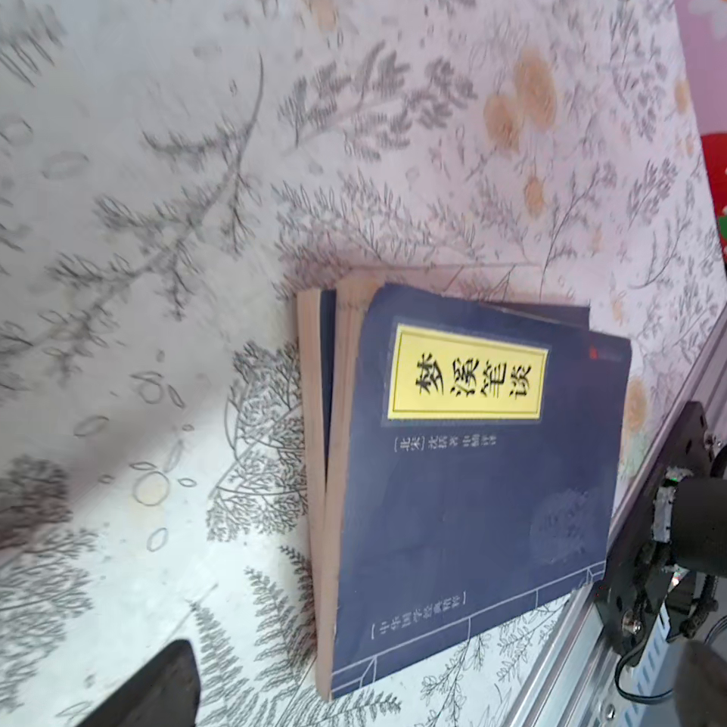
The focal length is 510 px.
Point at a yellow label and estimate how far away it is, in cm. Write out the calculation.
Pixel: (458, 378)
Opposite edges: (462, 419), (472, 337)
Span in the image = √((472 - 462)² + (419 - 337)²) = 83 px
True span ≈ 3.0 cm
Distance = focal length × true span / span in the image = 510 × 3.0 / 83 = 18.4 cm
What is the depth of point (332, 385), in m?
0.170
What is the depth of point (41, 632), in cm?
12.7
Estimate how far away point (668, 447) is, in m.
0.383
